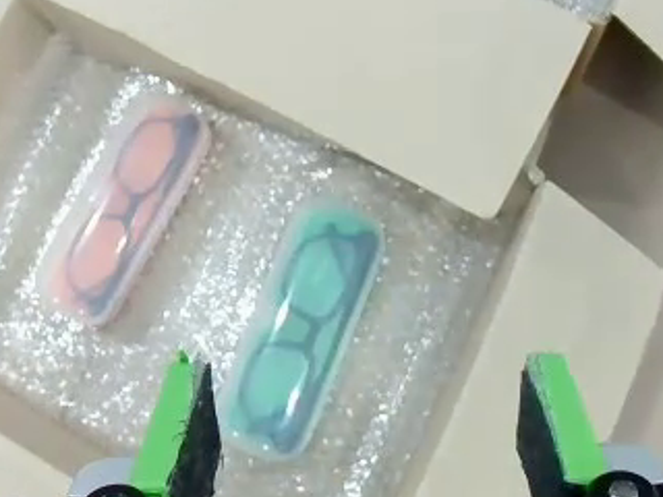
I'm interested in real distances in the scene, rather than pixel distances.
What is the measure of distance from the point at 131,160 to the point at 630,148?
1.131ft

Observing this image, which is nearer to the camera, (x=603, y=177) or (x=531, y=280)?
(x=531, y=280)

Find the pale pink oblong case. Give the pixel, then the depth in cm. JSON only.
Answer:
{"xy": [129, 212], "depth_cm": 50.7}

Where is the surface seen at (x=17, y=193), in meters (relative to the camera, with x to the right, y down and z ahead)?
(-0.230, -0.037, 0.518)

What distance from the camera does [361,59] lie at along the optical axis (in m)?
0.442

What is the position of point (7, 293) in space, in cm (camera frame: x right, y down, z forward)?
(-23.1, 3.5, 50.3)

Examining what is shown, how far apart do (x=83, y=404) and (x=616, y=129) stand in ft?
1.330

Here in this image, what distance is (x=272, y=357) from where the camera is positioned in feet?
1.517

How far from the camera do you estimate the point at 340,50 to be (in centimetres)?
44.5

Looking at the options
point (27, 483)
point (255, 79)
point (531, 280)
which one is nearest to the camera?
point (531, 280)

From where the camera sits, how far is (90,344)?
0.493 metres

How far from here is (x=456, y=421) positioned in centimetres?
35.2

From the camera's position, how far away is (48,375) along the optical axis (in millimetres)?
492

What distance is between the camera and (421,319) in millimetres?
472

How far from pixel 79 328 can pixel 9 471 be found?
0.122 m

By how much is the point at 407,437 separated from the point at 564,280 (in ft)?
0.489

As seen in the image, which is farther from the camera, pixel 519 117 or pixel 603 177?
pixel 603 177

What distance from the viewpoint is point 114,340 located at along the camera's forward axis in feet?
1.612
